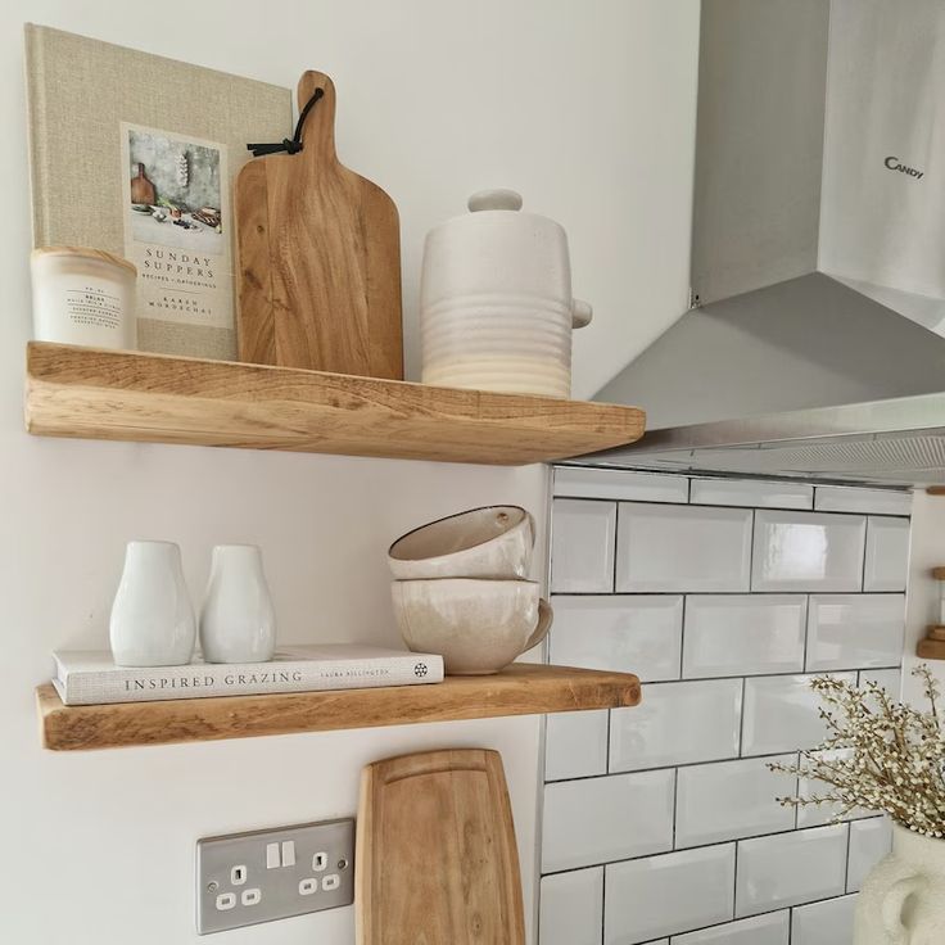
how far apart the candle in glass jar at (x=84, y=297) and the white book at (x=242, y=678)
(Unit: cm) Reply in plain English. My estimate is 29.6 cm.
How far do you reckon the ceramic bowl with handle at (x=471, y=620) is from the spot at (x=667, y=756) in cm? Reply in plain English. It comes to 40.3 cm.
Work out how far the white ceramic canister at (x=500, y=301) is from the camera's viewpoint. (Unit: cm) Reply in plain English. Roughly 105.5 cm from the viewpoint.
